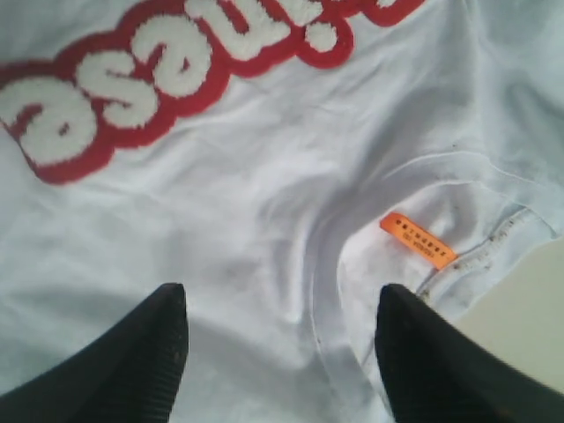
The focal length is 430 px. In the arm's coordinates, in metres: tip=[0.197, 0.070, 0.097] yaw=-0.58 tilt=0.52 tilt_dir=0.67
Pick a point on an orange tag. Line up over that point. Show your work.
Orange tag: pixel (414, 237)
Going straight down, the gripper lands at: (241, 284)
Gap right in the picture ≈ 0.096 m
Gap up in the picture ≈ 0.027 m
Picture right, in the arm's axes = (cos(yaw), sin(yaw)) = (cos(-0.58), sin(-0.58)) = (0.836, -0.548)
Picture up, in the arm's axes = (-sin(yaw), cos(yaw)) = (0.548, 0.836)
Move = gap right × picture right + gap up × picture up = 0.096 × (0.836, -0.548) + 0.027 × (0.548, 0.836) = (0.095, -0.030) m
Target = tip + move = (0.197, 0.070) + (0.095, -0.030) = (0.292, 0.040) m
Distance to move = √(0.095² + (-0.030)²) = 0.100 m
Already lined up (within 0.02 m)? 0.100 ≥ 0.02, so no
